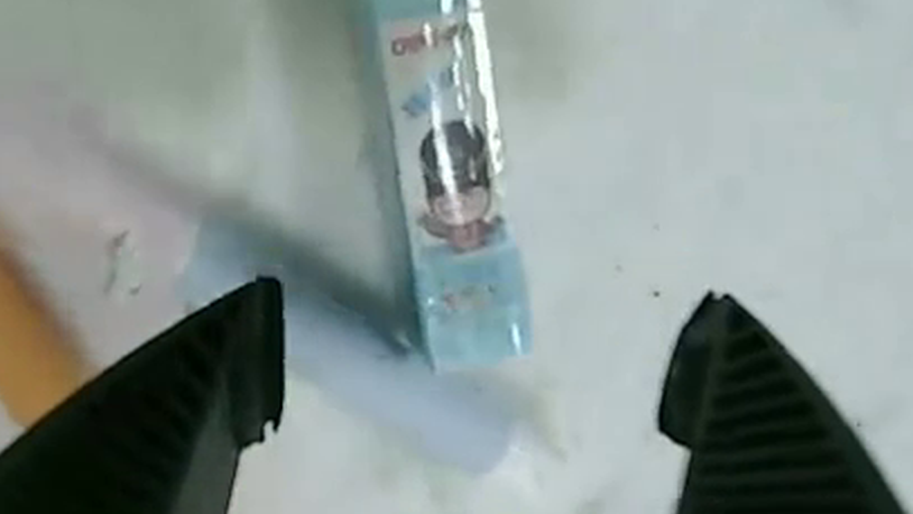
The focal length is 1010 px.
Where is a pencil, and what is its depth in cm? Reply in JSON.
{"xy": [16, 342], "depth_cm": 14.9}
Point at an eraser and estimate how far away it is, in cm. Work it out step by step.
Pixel: (425, 19)
Opposite edges: (392, 160), (503, 143)
Size in pixels = √((503 − 392)² + (160 − 143)²) = 112 px
Real size ≈ 1.6 cm
Depth = focal length × real size / size in pixels = 1010 × 1.6 / 112 = 14.4 cm
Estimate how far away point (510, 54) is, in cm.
14.9
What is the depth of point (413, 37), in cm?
13.9
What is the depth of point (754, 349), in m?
0.109
